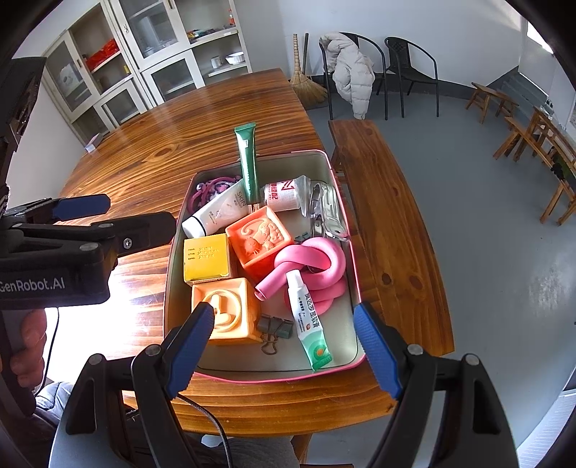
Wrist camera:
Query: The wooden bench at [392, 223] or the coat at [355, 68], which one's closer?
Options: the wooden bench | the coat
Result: the wooden bench
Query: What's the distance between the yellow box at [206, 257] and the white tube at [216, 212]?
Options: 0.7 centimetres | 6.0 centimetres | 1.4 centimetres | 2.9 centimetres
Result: 6.0 centimetres
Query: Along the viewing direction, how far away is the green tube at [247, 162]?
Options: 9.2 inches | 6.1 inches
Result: 9.2 inches
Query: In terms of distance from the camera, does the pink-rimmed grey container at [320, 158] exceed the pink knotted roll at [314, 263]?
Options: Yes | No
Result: Yes
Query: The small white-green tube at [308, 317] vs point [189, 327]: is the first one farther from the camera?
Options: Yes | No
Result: Yes
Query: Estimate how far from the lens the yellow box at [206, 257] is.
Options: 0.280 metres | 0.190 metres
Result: 0.190 metres
